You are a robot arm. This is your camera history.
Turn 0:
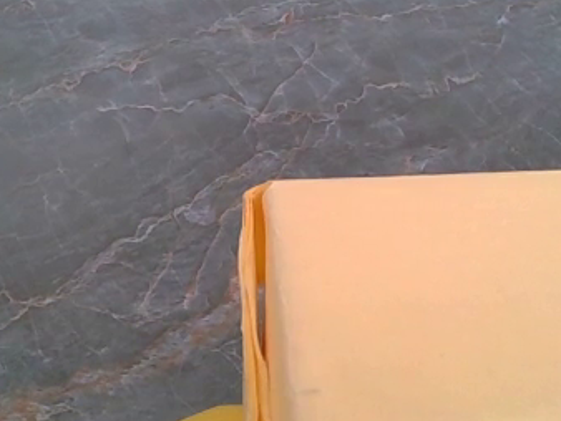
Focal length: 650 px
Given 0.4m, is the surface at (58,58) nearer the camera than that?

yep

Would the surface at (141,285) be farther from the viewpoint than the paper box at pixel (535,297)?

yep

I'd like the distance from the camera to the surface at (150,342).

about 0.197m

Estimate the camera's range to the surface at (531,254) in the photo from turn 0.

about 0.073m

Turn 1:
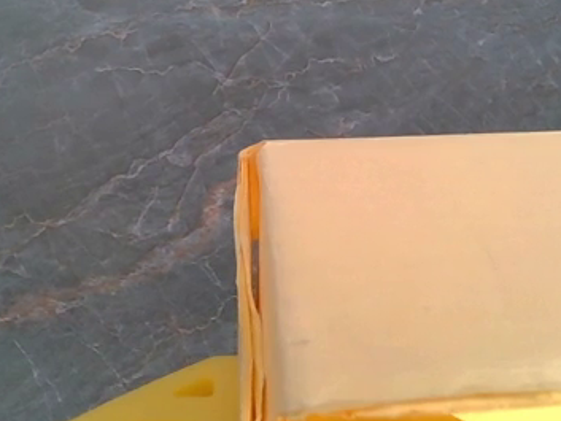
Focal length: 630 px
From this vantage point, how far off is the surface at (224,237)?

about 0.256m

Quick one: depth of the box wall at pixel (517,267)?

about 0.069m

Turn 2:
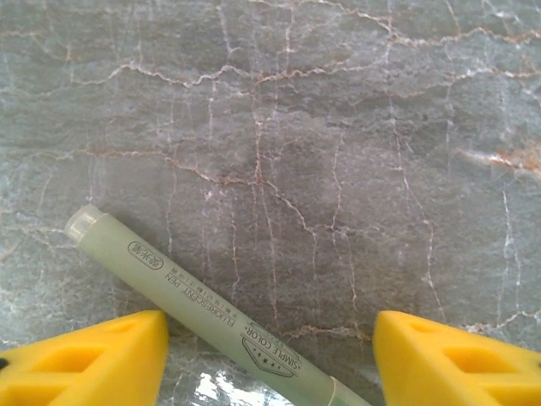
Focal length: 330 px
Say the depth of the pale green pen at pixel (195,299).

about 0.086m

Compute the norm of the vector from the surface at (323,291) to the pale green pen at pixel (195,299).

about 0.035m

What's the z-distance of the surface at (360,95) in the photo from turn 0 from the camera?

about 0.255m

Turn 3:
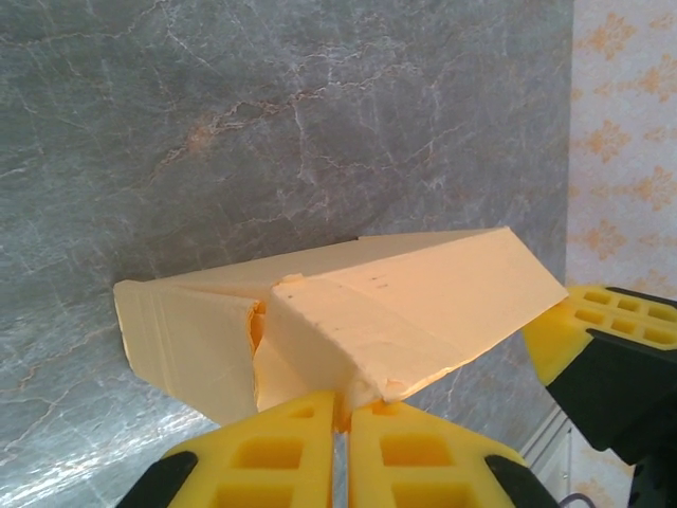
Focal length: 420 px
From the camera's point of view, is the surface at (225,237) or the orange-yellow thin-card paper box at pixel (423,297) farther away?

the surface at (225,237)

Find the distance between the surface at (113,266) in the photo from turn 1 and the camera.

about 0.239m

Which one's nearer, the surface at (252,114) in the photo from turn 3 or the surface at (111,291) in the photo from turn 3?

the surface at (111,291) in the photo from turn 3

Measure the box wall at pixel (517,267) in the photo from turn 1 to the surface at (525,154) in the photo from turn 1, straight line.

about 0.019m

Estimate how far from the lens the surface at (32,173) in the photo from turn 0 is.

about 0.220m

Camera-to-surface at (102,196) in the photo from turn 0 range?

about 0.219m

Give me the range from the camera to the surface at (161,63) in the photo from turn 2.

about 0.091m

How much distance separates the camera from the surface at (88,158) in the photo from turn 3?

about 0.160m

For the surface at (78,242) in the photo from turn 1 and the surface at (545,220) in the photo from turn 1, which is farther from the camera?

the surface at (78,242) in the photo from turn 1

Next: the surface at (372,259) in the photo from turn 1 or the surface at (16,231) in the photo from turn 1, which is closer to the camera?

the surface at (372,259) in the photo from turn 1

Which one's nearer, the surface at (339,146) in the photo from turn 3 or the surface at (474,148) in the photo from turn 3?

the surface at (339,146) in the photo from turn 3

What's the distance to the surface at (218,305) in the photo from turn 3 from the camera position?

about 0.119m

